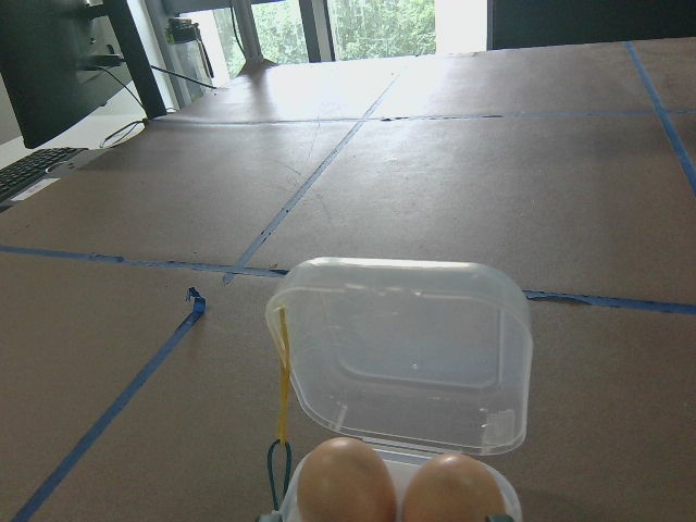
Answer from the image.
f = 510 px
- How far is the spot at pixel (67, 261) from where the picture was taken?
A) 36.5 centimetres B) 53.0 centimetres C) 76.9 centimetres
- B) 53.0 centimetres
- What distance separates the spot at pixel (539, 60) from the spot at pixel (67, 261)?
A) 45.9 centimetres B) 85.0 centimetres C) 24.8 centimetres D) 157.2 centimetres
- B) 85.0 centimetres
- How far is the spot at pixel (115, 149) from the spot at pixel (213, 381)?
A) 63.4 centimetres B) 90.8 centimetres C) 130.0 centimetres D) 44.2 centimetres
- A) 63.4 centimetres
- How much distance separates the camera from the spot at pixel (467, 144)?
A) 34.4 centimetres B) 18.2 centimetres C) 9.7 centimetres D) 64.8 centimetres
- D) 64.8 centimetres
- depth from camera for the spot at pixel (115, 149)
A) 84.2 centimetres B) 59.9 centimetres
- A) 84.2 centimetres
- which of the spot at pixel (539, 60) and the spot at pixel (237, 450) does the camera see from farther away
A) the spot at pixel (539, 60) B) the spot at pixel (237, 450)
- A) the spot at pixel (539, 60)
